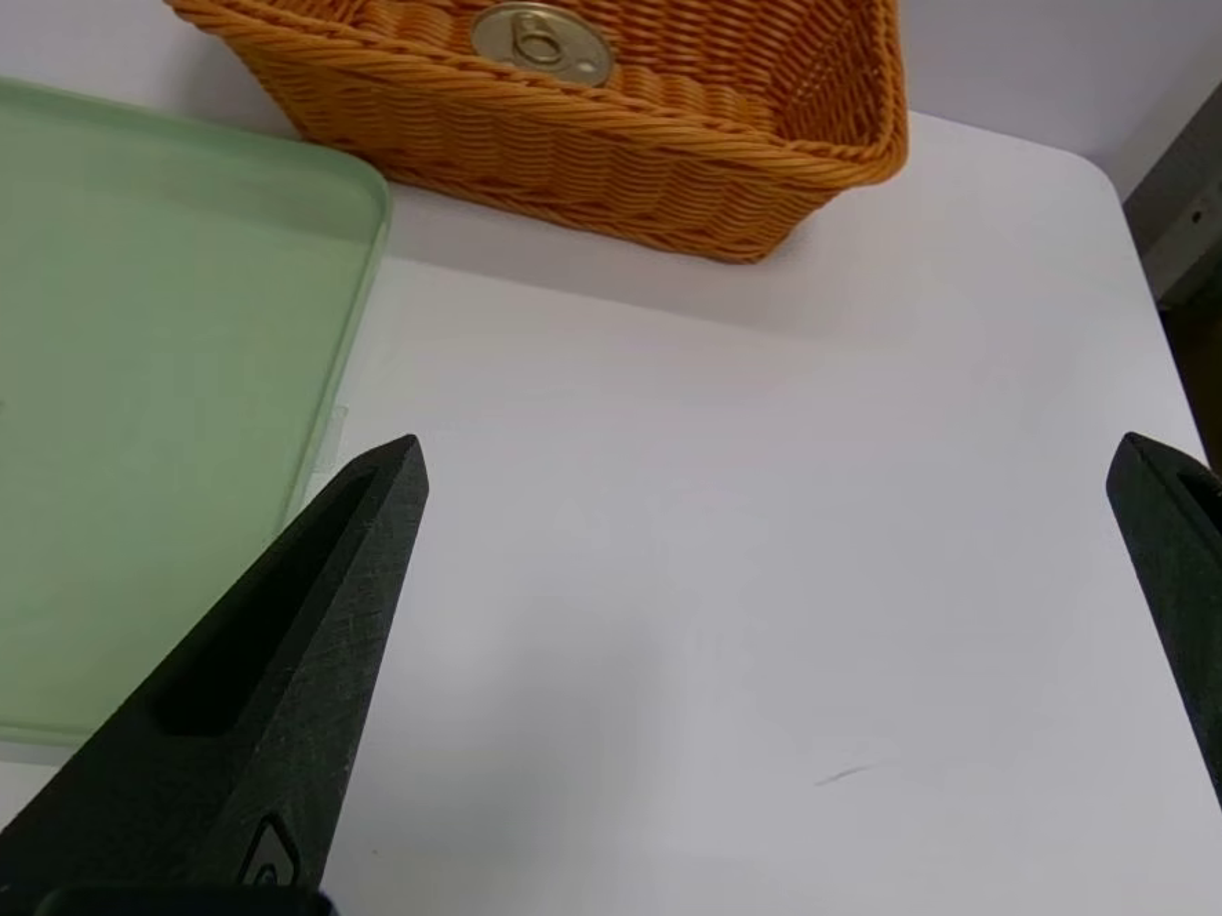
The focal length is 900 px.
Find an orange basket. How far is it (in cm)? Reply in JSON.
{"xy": [658, 133], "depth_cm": 33.3}
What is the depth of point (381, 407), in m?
0.34
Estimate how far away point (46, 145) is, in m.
0.37
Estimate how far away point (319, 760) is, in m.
0.09
